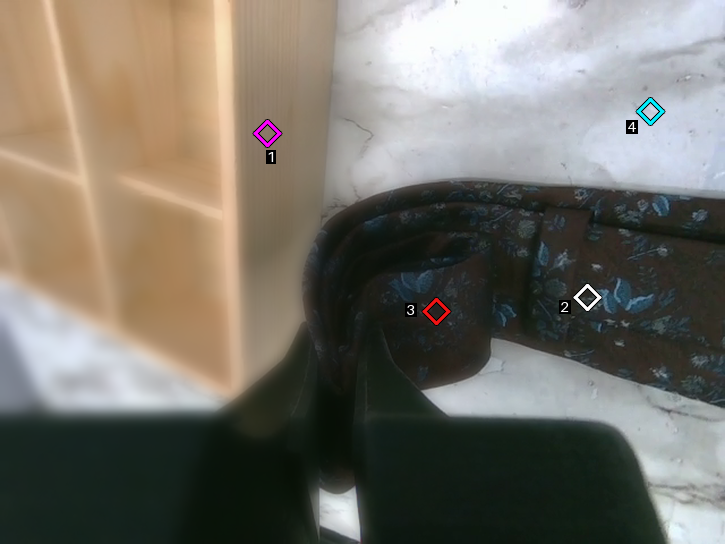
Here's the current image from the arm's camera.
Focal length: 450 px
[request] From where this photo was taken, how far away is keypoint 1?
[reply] 14.5 cm
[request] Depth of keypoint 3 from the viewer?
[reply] 14.5 cm
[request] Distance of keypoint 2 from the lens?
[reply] 14.3 cm
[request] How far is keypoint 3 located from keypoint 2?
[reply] 4.9 cm
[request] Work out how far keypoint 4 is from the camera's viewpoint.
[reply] 12.7 cm
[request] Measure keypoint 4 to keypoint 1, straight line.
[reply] 11.6 cm
